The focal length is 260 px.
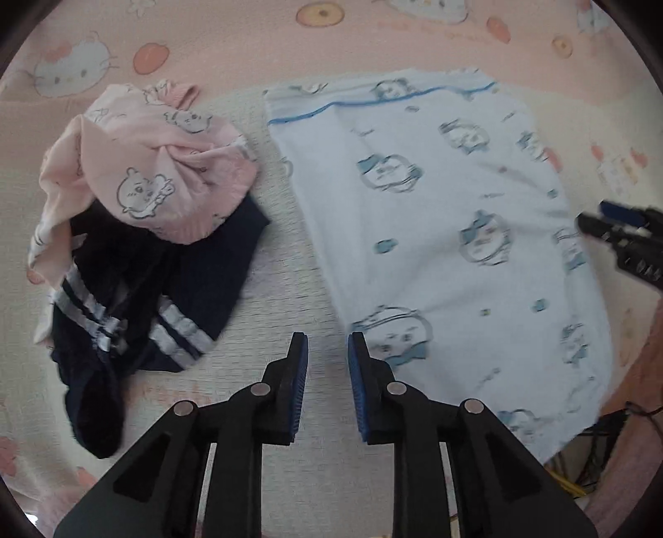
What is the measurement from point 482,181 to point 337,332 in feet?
0.542

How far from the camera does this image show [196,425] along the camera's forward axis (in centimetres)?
6.2

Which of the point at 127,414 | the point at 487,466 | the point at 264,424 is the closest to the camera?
the point at 487,466

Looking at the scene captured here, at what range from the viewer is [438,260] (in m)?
0.158

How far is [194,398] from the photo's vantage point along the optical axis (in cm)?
15.4

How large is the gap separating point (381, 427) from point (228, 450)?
0.045 meters

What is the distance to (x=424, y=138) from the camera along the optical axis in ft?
0.598

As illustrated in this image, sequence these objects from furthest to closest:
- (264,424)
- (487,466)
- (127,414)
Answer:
1. (127,414)
2. (264,424)
3. (487,466)

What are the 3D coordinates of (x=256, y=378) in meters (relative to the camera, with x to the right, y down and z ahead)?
(-0.046, 0.068, 0.155)

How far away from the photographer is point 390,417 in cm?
7.0

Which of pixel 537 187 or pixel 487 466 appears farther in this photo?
pixel 537 187

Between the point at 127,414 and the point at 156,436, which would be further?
the point at 127,414

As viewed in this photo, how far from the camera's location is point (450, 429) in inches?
2.53

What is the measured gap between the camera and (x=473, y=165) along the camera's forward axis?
17.4 centimetres

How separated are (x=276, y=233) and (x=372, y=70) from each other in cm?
23.3

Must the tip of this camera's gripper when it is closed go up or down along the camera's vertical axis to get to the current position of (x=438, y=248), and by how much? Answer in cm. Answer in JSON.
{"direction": "up", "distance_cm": 5.3}

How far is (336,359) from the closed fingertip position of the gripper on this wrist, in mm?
33

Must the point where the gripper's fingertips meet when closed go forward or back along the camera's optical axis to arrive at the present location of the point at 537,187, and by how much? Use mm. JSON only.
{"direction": "forward", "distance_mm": 33}

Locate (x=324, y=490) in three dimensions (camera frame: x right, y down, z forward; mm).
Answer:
(-2, 160, 140)

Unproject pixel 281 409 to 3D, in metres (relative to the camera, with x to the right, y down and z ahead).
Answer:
(-0.014, 0.043, 0.074)

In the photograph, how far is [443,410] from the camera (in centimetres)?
7.1

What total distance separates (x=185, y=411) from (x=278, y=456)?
117mm

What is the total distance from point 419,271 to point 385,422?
109 mm

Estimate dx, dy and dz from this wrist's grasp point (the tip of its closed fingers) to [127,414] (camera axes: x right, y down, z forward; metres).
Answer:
(-0.179, 0.090, 0.021)

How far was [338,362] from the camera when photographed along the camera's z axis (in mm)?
156

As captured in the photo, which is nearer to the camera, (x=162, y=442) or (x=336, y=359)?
(x=162, y=442)

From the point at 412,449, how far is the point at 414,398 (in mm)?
22
